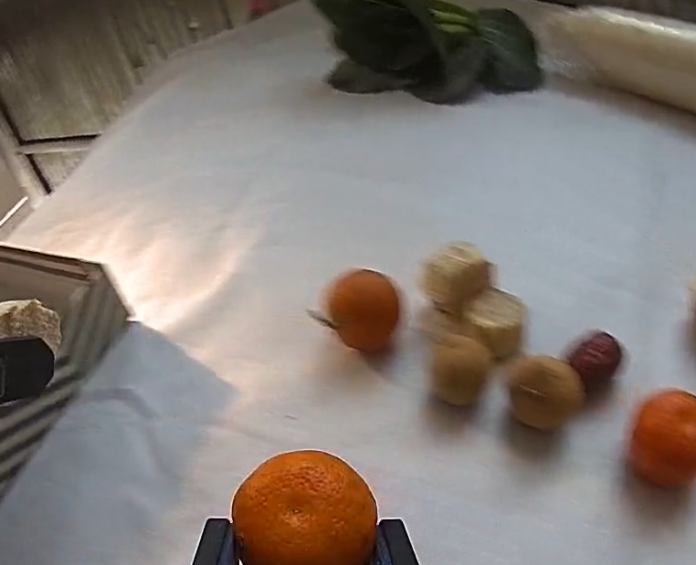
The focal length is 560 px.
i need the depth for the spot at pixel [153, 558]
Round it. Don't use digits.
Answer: Eighteen centimetres.
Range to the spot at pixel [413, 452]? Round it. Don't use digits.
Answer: Nineteen centimetres.
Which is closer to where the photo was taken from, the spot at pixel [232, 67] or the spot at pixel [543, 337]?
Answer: The spot at pixel [543, 337].
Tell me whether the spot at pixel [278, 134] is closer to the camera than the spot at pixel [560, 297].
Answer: No.
